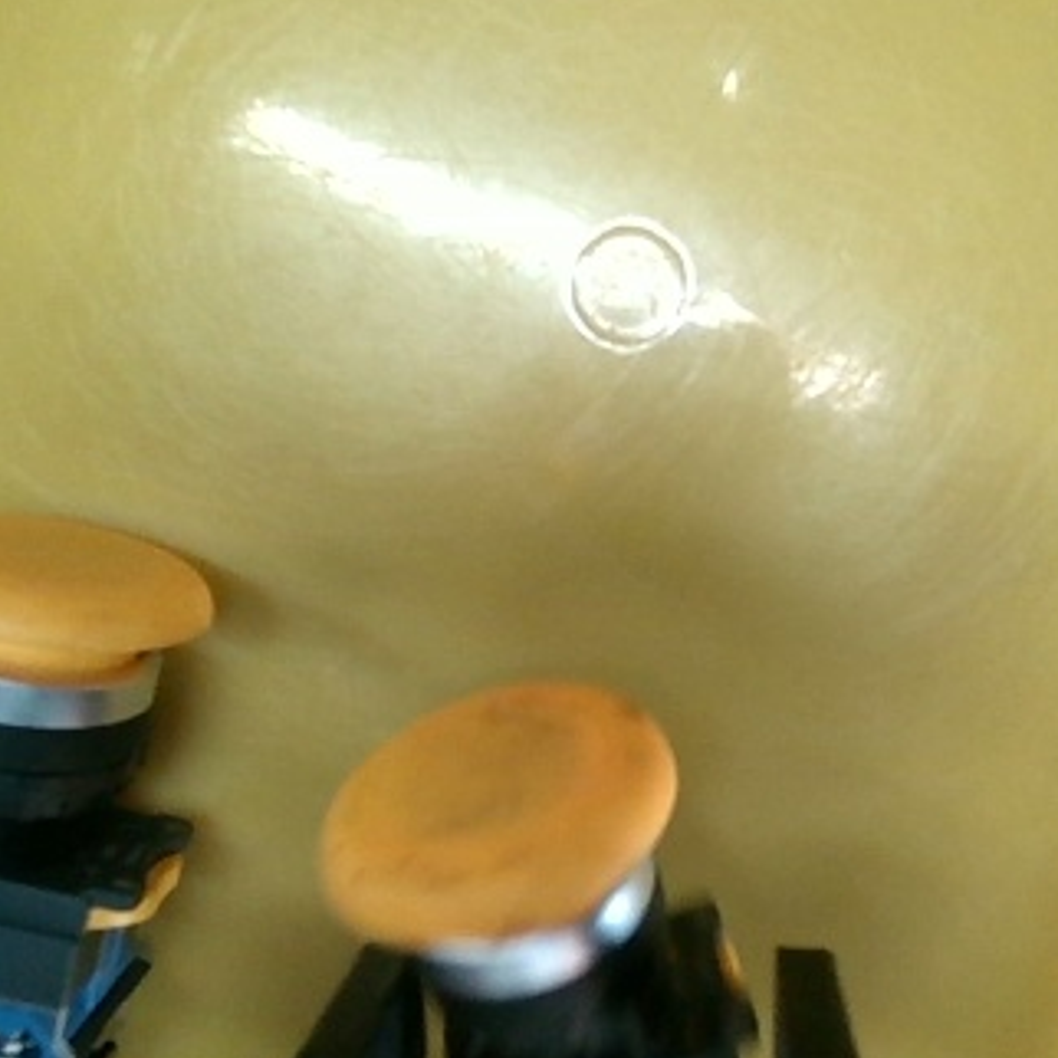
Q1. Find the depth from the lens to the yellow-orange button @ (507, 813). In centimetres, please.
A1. 13.8 centimetres.

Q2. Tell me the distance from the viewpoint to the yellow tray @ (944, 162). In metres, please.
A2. 0.175 metres.

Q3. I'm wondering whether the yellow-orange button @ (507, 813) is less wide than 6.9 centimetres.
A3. Yes.

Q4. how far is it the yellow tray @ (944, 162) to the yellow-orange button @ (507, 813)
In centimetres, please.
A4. 10.5 centimetres.

